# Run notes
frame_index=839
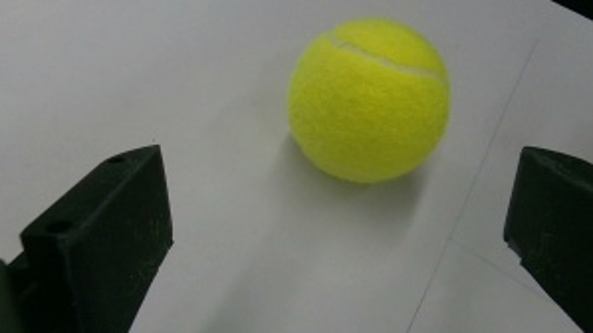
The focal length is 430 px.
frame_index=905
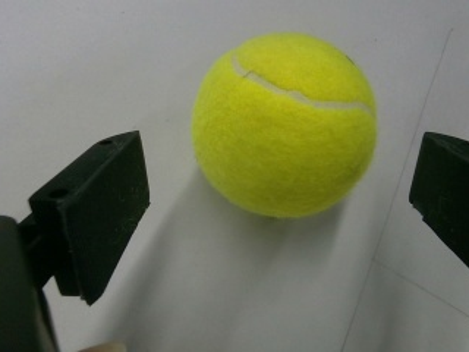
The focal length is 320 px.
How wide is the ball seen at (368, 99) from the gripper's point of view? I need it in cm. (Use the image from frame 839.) Around 6.2 centimetres
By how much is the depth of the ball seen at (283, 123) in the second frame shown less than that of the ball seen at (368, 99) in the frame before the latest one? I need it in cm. 6.3 centimetres
